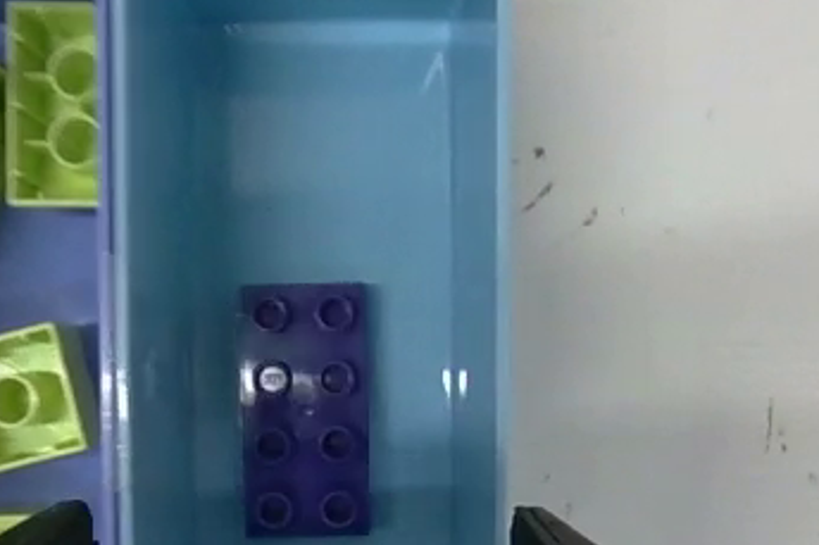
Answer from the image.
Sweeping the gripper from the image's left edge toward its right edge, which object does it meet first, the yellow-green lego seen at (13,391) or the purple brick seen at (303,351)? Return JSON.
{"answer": "the yellow-green lego"}
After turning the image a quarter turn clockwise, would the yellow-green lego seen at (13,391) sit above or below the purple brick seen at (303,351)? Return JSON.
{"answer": "above"}
